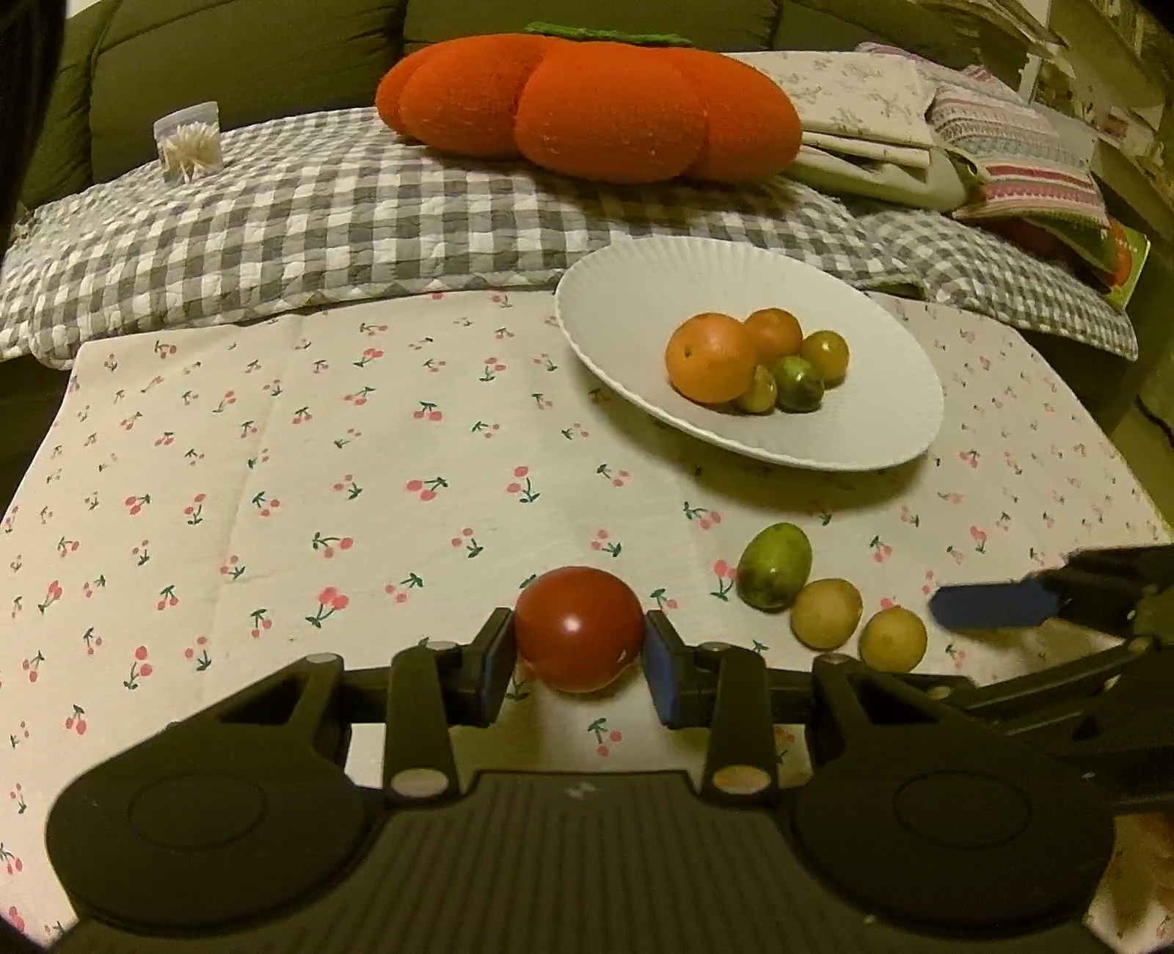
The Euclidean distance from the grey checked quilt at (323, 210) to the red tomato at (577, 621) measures 12.6 inches.
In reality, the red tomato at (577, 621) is 1.3 inches wide.
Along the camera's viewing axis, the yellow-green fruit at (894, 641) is 6.6 inches out.
